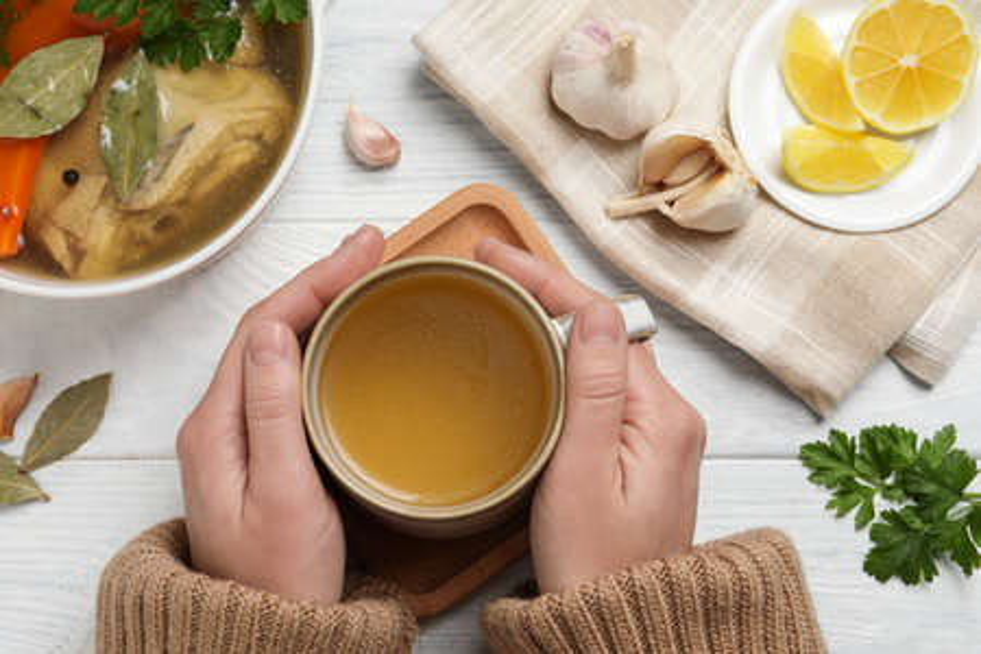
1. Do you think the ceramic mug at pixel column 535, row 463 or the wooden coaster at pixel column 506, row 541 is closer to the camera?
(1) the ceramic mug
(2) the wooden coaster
1
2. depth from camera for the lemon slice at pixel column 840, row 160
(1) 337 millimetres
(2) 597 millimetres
2
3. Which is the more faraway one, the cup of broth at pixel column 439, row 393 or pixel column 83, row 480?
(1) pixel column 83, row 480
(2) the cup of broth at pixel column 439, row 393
1
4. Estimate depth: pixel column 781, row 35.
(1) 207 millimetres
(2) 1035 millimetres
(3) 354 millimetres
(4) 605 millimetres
4
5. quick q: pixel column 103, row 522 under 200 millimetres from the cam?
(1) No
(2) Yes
1
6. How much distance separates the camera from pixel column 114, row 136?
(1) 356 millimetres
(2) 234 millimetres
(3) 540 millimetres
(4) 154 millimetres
3
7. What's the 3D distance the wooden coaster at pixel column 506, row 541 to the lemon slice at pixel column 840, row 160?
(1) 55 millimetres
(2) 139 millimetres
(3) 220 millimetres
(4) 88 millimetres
3
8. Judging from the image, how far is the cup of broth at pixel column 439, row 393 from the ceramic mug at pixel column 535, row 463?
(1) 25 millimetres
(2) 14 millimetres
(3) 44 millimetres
3
